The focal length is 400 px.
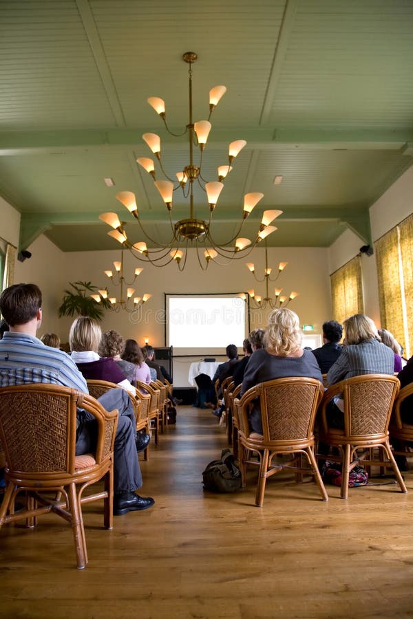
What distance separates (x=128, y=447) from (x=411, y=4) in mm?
4437

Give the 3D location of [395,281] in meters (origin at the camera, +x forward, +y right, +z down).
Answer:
(6.93, 3.27, -0.48)

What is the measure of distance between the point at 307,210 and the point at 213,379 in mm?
4283

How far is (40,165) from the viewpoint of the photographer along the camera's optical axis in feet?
21.3

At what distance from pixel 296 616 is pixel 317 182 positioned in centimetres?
705

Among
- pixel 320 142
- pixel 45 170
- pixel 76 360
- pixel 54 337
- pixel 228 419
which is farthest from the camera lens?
pixel 45 170

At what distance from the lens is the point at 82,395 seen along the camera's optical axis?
1.62 meters

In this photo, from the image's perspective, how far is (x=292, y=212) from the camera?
8414mm

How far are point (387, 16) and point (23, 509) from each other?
493 centimetres

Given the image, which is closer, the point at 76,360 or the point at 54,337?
the point at 76,360

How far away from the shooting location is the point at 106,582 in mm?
1482

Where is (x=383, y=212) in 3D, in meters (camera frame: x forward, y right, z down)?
(7.50, 3.32, -1.81)

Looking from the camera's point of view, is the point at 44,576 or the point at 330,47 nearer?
the point at 44,576

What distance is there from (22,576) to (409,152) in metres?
6.38

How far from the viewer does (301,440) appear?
238 centimetres

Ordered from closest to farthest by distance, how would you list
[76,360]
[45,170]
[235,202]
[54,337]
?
[76,360] → [54,337] → [45,170] → [235,202]

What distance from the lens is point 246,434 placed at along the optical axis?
254 cm

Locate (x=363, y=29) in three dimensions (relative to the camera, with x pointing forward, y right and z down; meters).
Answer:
(3.87, 1.52, -2.70)

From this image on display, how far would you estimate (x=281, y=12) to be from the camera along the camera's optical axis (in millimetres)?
3676

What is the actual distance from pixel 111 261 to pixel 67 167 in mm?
4758

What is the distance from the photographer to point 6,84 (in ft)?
14.7

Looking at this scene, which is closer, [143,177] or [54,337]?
[54,337]

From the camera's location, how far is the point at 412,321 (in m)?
6.22
